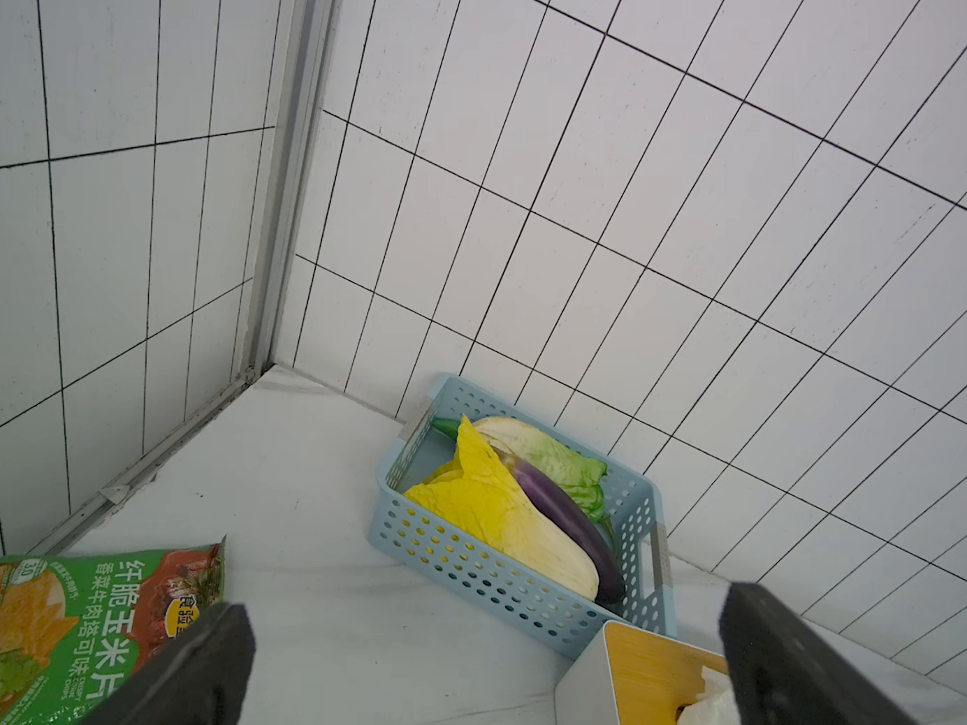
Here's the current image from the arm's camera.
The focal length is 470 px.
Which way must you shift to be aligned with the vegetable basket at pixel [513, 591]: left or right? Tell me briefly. From what I can see, right.
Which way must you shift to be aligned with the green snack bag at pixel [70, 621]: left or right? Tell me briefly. From what I can see, left.
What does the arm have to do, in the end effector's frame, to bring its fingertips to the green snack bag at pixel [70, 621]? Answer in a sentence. Move the gripper 9.7in left, 7.4in down and 5.2in forward.
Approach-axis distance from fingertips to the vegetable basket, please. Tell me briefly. 8.8in in the pointing direction.
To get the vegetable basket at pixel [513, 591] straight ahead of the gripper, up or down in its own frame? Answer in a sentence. It's down.
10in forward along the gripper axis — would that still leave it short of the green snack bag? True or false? False.
